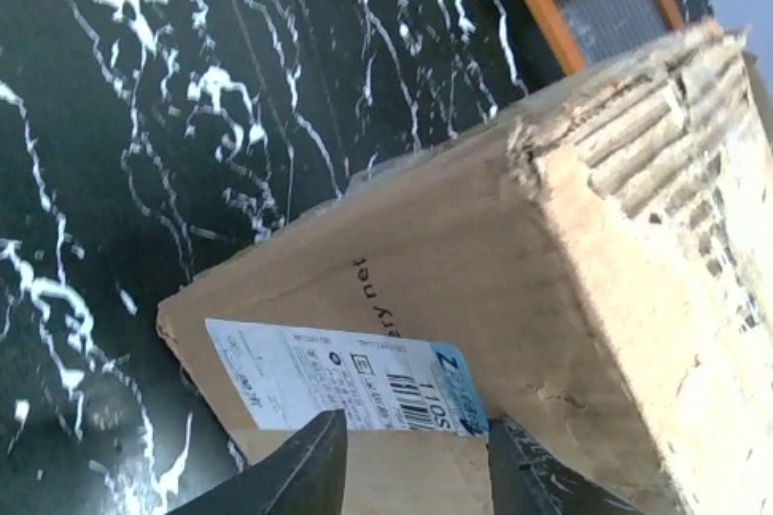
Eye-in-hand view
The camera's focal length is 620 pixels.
approach-axis distance from the gripper tips to the white label at pixel (342, 377) ... 3.0 centimeters
